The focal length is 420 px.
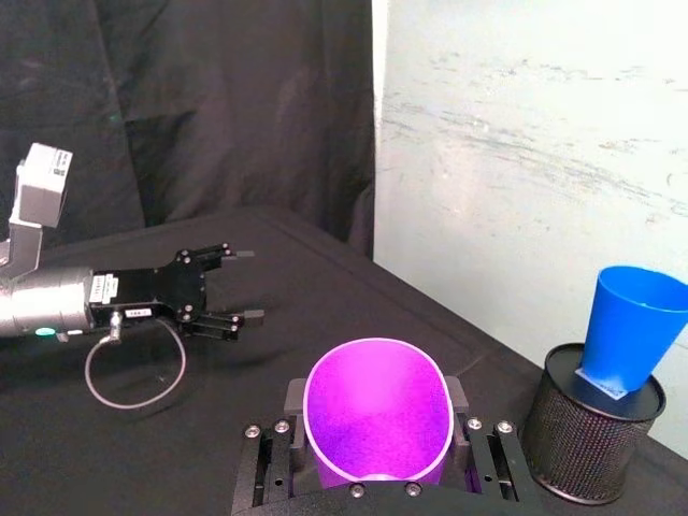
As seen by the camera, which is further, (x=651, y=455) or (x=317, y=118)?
(x=317, y=118)

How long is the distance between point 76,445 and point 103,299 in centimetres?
13.5

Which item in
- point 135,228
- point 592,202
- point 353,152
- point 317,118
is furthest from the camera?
point 353,152

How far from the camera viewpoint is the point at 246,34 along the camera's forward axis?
2.457ft

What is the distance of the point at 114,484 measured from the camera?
1.132 feet

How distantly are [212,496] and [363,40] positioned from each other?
86.1 cm

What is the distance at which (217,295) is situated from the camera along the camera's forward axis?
59.4 cm

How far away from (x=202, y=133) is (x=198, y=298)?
50.1 cm

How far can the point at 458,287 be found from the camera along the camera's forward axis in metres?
0.931

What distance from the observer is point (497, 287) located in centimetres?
83.9

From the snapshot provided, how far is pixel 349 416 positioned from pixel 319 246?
571 mm

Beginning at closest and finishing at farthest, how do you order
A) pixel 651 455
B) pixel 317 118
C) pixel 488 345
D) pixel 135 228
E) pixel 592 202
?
pixel 651 455 < pixel 488 345 < pixel 592 202 < pixel 135 228 < pixel 317 118

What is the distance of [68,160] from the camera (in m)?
0.287

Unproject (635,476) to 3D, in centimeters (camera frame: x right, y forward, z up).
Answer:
(25.0, 35.8, -18.6)

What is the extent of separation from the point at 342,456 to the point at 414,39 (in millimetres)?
869

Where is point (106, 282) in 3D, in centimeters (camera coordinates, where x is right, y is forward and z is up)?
(-21.4, 38.0, -2.1)

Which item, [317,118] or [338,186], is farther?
[338,186]

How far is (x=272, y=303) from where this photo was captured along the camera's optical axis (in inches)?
22.85

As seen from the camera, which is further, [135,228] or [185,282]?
[135,228]

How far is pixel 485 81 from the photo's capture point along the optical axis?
2.426 feet

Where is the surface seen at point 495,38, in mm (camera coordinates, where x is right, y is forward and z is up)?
(254, 703, 370)

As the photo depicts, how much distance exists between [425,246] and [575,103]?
447mm

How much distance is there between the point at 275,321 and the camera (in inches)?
21.39
